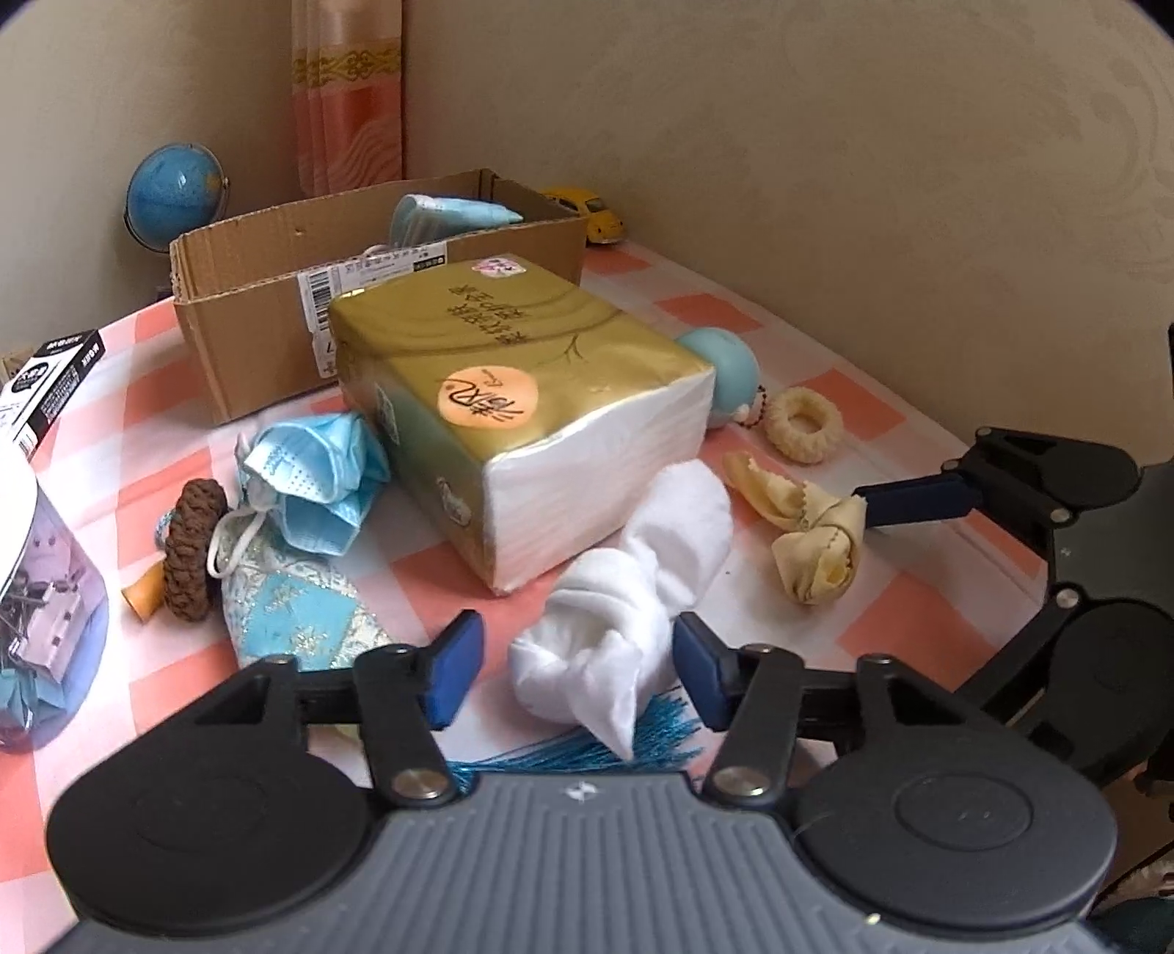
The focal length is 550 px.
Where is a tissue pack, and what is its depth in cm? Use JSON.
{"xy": [527, 412], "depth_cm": 15.0}
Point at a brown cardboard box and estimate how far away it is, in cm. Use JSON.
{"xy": [234, 269], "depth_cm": 27.7}
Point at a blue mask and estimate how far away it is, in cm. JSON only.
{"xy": [315, 475], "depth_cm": 13.6}
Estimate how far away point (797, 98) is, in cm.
26.8
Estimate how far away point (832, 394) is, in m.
0.284
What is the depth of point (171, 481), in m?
0.199
